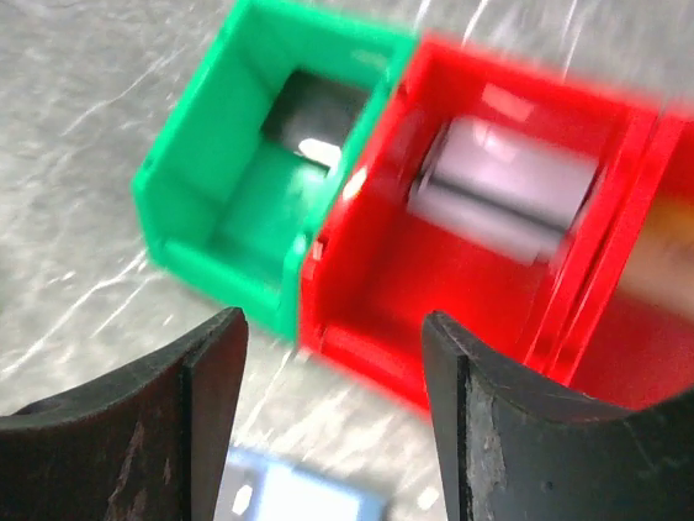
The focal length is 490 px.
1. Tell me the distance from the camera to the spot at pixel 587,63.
31.1 centimetres
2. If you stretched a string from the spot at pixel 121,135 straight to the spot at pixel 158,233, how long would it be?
14.7 centimetres
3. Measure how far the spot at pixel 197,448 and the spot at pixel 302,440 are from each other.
21.3 centimetres
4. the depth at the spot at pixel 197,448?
10.2 centimetres
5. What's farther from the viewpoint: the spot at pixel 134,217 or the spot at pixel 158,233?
the spot at pixel 134,217
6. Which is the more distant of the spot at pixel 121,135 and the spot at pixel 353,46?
the spot at pixel 121,135
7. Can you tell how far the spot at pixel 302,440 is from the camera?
30.2 centimetres
